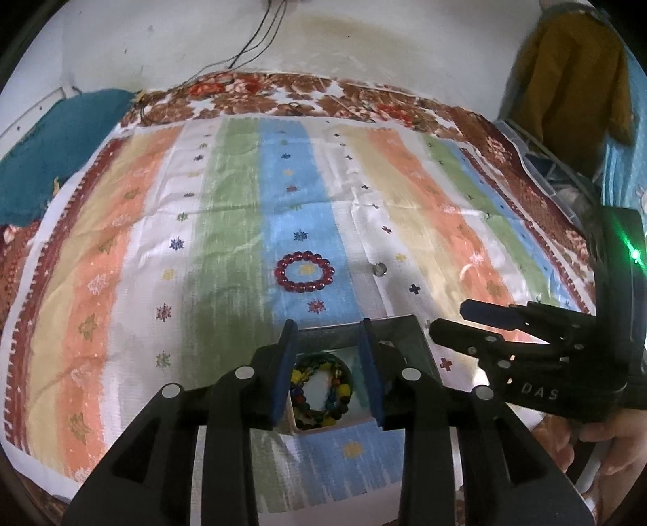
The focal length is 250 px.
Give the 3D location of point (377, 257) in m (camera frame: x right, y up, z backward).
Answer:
(0.073, 0.014, -0.363)

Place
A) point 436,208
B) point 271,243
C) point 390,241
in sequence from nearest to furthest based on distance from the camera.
point 271,243 → point 390,241 → point 436,208

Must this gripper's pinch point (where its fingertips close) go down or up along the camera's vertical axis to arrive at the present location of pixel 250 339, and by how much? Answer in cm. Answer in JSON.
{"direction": "down", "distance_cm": 4.5}

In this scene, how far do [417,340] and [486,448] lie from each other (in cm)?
20.0

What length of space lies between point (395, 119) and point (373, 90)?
0.19 m

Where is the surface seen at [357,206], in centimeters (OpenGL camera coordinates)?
(5.1, 10.6, -42.2)

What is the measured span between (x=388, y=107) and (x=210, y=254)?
82.6 cm

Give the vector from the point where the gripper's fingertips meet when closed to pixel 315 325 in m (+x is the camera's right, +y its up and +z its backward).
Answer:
(-0.014, -0.034, -0.157)

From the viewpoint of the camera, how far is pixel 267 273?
12.48 inches

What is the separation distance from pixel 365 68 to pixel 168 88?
767mm

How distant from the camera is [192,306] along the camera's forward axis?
0.26 m

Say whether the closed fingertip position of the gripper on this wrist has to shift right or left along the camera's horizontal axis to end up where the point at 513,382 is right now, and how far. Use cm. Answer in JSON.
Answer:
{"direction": "right", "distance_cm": 8.8}

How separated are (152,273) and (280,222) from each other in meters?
0.20

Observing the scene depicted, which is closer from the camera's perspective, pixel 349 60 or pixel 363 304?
pixel 363 304

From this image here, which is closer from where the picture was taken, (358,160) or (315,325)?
(315,325)

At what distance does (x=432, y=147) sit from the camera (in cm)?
69.1

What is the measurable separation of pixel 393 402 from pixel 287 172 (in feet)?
1.50

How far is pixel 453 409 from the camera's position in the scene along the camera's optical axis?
0.06 meters

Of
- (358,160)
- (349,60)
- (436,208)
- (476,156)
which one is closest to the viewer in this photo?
(436,208)

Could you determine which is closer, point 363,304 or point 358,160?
point 363,304

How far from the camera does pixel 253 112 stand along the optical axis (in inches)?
24.11

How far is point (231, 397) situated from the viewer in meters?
0.06

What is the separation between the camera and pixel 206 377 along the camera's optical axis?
0.22 metres

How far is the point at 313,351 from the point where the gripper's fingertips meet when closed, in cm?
14.0

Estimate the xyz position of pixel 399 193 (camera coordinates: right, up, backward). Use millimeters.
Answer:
(145, 149, -474)

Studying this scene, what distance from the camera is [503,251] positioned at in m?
0.45

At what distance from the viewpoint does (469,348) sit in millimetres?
128
